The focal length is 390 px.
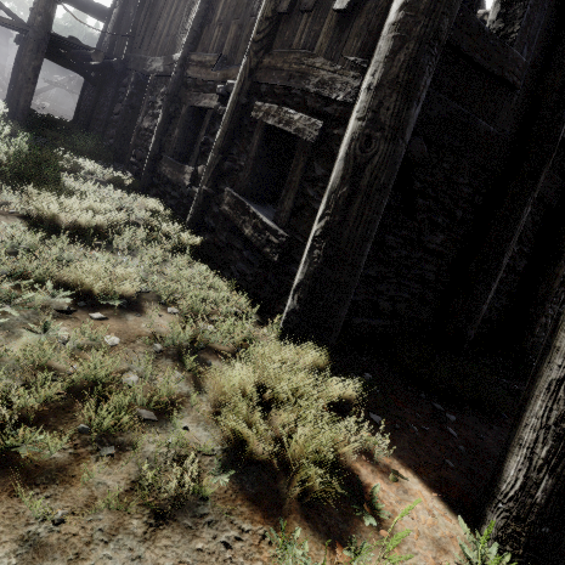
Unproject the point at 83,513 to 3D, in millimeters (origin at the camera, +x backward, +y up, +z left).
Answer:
(-1581, -894, 782)

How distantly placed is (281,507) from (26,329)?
180 cm

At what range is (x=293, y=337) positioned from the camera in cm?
331

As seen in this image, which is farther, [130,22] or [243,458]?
[130,22]

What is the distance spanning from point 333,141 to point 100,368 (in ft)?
8.89

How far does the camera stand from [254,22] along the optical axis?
512 cm

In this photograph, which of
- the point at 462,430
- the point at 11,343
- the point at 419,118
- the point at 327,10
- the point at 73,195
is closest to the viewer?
the point at 11,343

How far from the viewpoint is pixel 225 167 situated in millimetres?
4894

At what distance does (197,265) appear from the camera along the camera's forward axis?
181 inches

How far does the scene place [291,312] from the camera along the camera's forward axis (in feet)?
11.9

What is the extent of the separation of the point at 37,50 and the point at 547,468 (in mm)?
12083

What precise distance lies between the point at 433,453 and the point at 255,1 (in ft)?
19.1

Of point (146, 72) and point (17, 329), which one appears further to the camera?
point (146, 72)

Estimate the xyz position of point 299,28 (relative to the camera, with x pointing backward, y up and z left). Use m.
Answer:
(-4.25, 2.94, -0.19)

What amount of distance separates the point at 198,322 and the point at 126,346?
64 cm

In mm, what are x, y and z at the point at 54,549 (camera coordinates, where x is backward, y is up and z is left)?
(-1452, -946, 818)

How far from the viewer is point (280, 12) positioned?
4.47 metres

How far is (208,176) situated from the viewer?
16.8 ft

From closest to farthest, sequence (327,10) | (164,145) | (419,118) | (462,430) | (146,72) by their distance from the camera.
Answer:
(462,430) → (419,118) → (327,10) → (164,145) → (146,72)

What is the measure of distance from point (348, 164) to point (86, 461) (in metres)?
2.74

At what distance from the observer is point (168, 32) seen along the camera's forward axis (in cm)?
781

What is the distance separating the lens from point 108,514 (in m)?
1.64

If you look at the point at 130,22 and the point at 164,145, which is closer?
the point at 164,145
